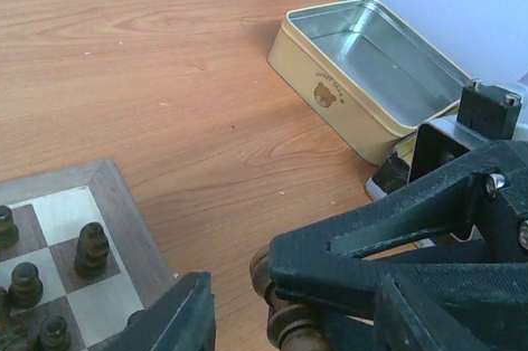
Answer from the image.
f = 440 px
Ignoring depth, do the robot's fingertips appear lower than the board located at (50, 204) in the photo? Yes
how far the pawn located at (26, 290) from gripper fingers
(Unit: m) Roughly 0.172 m
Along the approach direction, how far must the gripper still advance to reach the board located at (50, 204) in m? Roughly 0.147 m
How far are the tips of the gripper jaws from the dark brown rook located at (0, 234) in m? Roughly 0.199 m
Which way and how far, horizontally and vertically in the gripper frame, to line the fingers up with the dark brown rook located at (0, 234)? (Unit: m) Left by 0.153 m, down by 0.065 m
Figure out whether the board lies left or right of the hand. Left
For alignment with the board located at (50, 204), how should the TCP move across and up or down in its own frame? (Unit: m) Left by 0.145 m, down by 0.070 m
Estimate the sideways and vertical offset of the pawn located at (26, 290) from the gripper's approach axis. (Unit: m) Left by 0.128 m, down by 0.078 m
